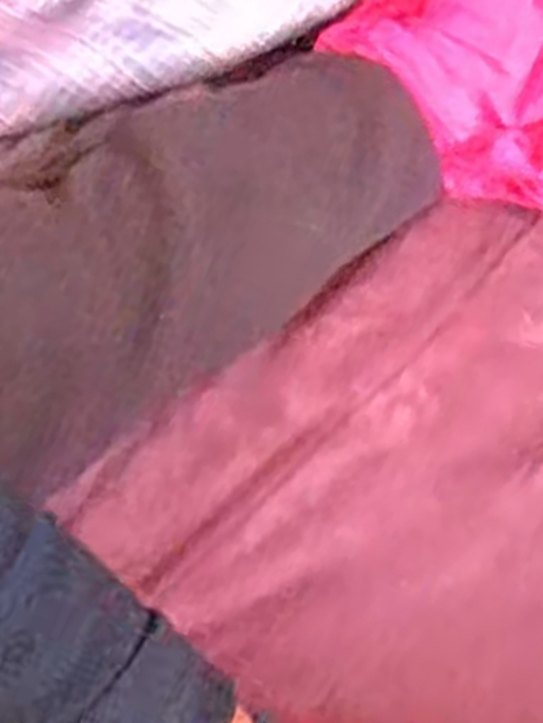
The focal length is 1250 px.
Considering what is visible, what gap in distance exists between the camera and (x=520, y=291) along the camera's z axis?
0.714m

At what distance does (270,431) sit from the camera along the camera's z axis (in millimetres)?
677

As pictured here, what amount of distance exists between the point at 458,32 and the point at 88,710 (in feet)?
1.783

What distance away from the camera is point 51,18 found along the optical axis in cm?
84.9

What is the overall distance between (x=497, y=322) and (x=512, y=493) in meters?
0.112

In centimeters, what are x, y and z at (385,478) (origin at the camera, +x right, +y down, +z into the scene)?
(5.9, 6.1, 64.7)

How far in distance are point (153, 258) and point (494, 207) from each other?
0.222m

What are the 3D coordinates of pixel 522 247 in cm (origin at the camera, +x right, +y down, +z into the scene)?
(14.9, -6.8, 73.8)

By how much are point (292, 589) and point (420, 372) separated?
0.525 ft

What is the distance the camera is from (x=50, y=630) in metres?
0.368

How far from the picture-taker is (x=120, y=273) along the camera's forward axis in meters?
0.673

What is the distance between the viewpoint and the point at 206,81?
0.824m

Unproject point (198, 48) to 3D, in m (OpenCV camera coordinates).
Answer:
(-0.047, -0.205, 0.835)

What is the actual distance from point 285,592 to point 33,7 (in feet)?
1.532

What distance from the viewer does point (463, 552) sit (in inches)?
24.05

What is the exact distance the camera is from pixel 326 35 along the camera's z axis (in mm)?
804

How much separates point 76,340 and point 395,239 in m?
0.201

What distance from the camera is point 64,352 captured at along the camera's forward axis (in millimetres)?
677
